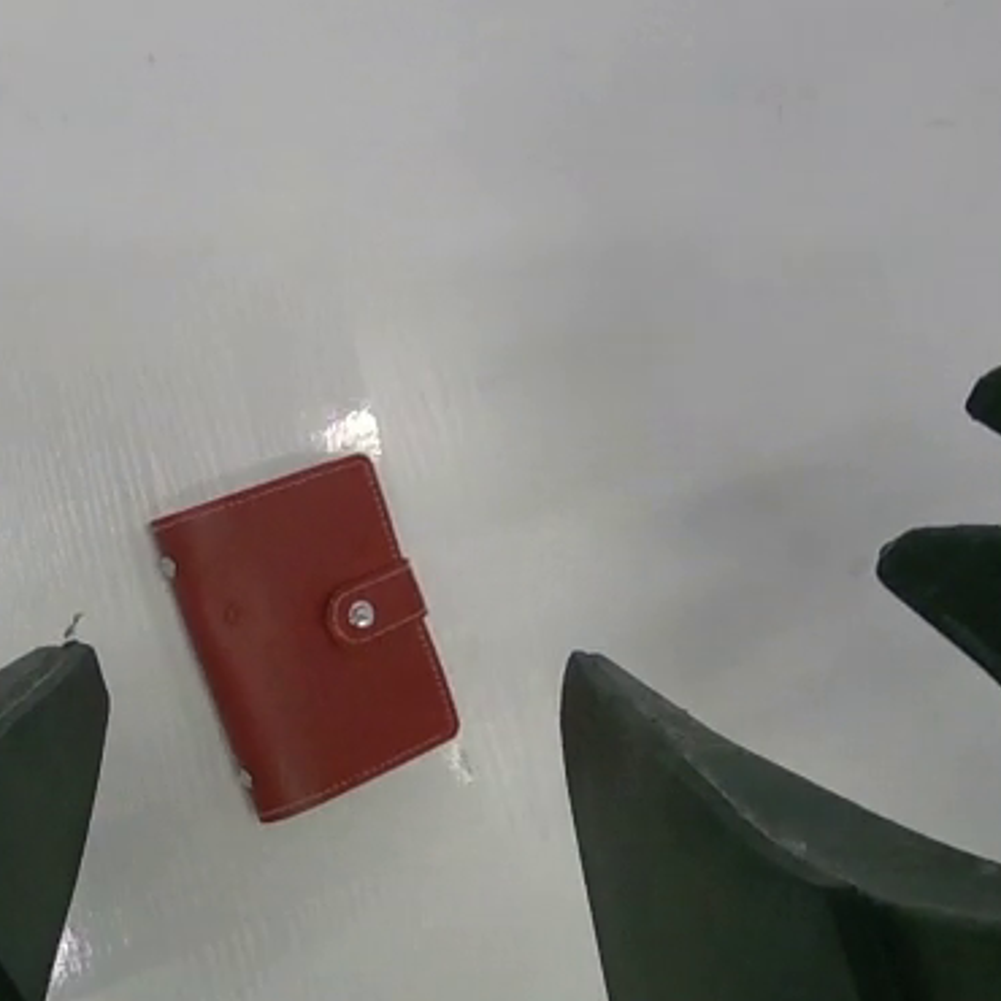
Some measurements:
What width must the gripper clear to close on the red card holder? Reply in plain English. I'd put it at 7.8 centimetres.
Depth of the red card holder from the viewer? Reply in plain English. About 34.6 centimetres.
